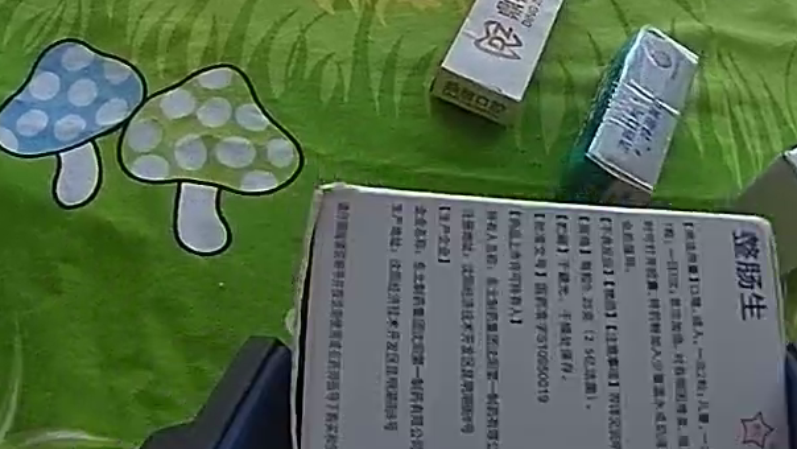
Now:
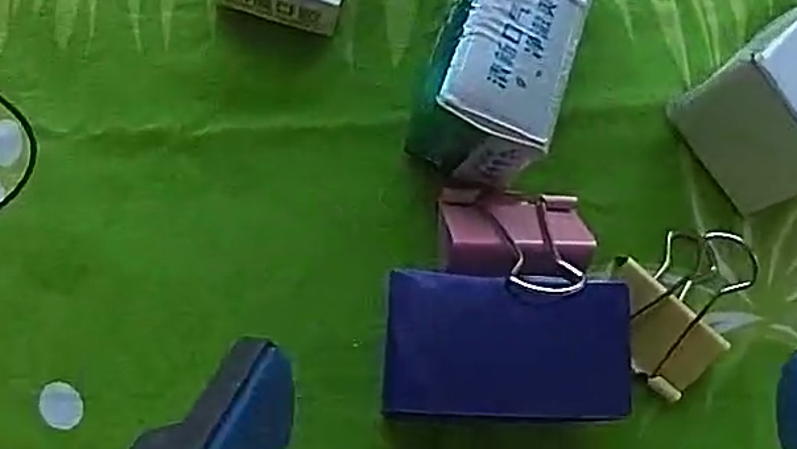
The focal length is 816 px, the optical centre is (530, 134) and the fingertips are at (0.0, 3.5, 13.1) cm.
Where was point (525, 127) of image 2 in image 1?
[639, 178]
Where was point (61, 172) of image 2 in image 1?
[319, 178]
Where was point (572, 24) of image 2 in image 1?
[667, 130]
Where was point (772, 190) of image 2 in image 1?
[796, 255]
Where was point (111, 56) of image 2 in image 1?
[358, 115]
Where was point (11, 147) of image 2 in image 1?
[284, 156]
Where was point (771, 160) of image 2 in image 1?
[795, 230]
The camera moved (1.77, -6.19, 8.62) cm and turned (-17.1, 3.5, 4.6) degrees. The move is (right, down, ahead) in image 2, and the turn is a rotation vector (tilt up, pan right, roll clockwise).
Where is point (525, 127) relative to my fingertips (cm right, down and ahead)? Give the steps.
Match in image 1: (639, 178)
Lens distortion: small
Without the rotation = (639, 178) rotated by (17.1, -3.5, -4.6) degrees = (584, -76)
Disparity in y = -76 - 127 = -203 px
Pixels from centre = -76 - 134 = -210 px
Depth = (focal length × move down - pixels from centre × move ahead) / disparity = (816 × (-6.19) - (-210) × 8.62) / (-203) = (-5051.04 - (-1810.2)) / (-203) = -3240.84 / (-203) = 16.0 cm
Right of the camera = (x - centre x) × depth / focal length = (525 - 530) × 16.0 / 816 = -0.1 cm
Down from the camera = (y - centre y) × depth / focal length = (127 - 134) × 16.0 / 816 = -0.1 cm
From the fingertips = (right, down, depth) - fingertips = (-0.1, -0.1, 16.0) - (0.0, 3.5, 13.1) = (-0.1, -3.6, 2.9) cm
Is that point where the fingertips would close? no
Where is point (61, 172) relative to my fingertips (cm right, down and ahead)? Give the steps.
Match in image 1: (319, 178)
Lens distortion: large, but it mostly cancels out here
Without the rotation = (319, 178) rotated by (17.1, -3.5, -4.6) degrees = (253, -51)
Disparity in y = -51 - 172 = -223 px
Pixels from centre = -51 - 134 = -185 px
Depth = (focal length × move down - pixels from centre × move ahead) / disparity = (816 × (-6.19) - (-185) × 8.62) / (-223) = (-5051.04 - (-1594.7)) / (-223) = -3456.34 / (-223) = 15.5 cm
Right of the camera ≈ -10.1 cm
Down from the camera ≈ 0.8 cm
From the fingertips = (right, down, depth) - fingertips = (-10.1, 0.8, 15.5) - (0.0, 3.5, 13.1) = (-10.1, -2.7, 2.4) cm
Is that point where the fingertips would close? no
